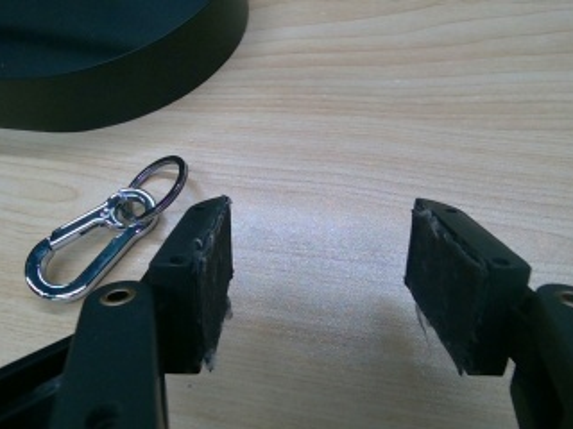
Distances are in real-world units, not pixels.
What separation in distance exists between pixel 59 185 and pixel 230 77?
0.087 metres

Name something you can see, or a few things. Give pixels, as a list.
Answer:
- carabiner keyring [102,229]

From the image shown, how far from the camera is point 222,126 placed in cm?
16.5

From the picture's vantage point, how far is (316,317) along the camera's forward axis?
119 mm

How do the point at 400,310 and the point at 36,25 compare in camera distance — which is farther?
the point at 36,25

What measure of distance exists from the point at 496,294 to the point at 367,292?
0.055m

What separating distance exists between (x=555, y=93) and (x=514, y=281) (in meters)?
0.129

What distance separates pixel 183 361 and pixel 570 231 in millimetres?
126

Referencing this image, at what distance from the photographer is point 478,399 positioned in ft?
0.340

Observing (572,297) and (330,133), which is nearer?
(572,297)

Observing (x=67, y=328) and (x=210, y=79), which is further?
(x=210, y=79)

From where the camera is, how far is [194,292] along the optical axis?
71 mm

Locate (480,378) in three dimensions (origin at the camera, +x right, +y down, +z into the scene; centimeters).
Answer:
(5.4, 4.5, 10.6)

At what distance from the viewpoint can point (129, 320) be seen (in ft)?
0.200

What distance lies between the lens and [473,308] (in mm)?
72

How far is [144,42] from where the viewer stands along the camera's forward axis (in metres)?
0.201

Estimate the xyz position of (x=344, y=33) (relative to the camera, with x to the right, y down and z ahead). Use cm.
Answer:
(2.8, -8.9, 19.0)

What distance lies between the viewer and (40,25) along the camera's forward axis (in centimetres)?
21.7
